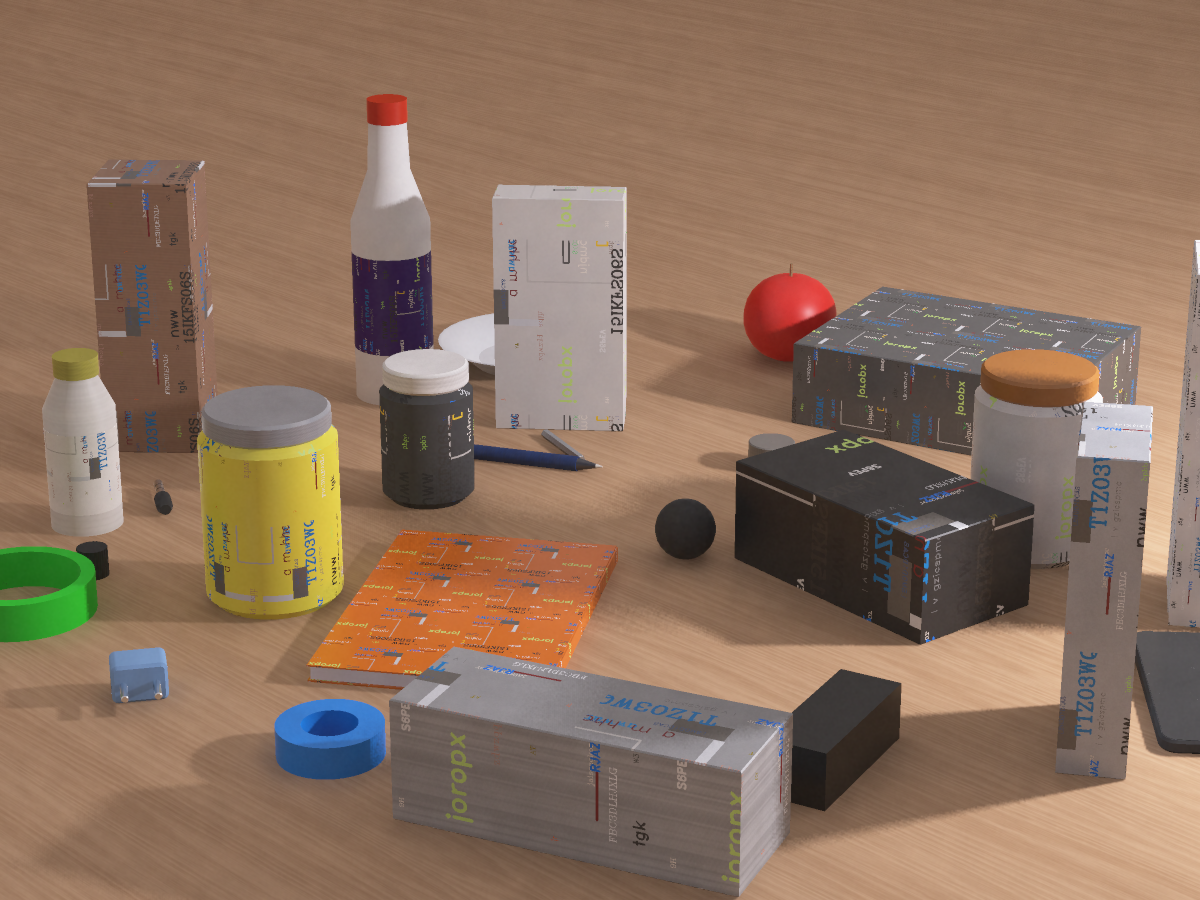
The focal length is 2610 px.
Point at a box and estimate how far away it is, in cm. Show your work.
Location: (593, 768)
Edge pixels: (390, 731), (790, 810)
Size in the image = sqrt((790 - 390)^2 + (810 - 731)^2) = 408 px
Real size ≈ 21.1 cm
Depth = focal length * real size / size in the image = 2610 * 21.1 / 408 = 135.0 cm
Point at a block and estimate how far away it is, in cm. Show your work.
Location: (841, 735)
Edge pixels: (805, 701), (869, 766)
Size in the image = sqrt((869 - 805)^2 + (766 - 701)^2) = 91 px
Real size ≈ 5.0 cm
Depth = focal length * real size / size in the image = 2610 * 5.0 / 91 = 143.4 cm
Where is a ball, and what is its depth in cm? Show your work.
Location: (685, 528)
Edge pixels: (655, 528), (715, 528)
Size in the image = 715 - 655 = 60 px
Real size ≈ 3.9 cm
Depth = focal length * real size / size in the image = 2610 * 3.9 / 60 = 169.7 cm
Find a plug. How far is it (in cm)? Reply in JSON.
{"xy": [162, 498], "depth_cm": 177.6}
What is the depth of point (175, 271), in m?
1.840
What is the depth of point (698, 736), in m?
1.311
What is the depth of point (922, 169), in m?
2.650
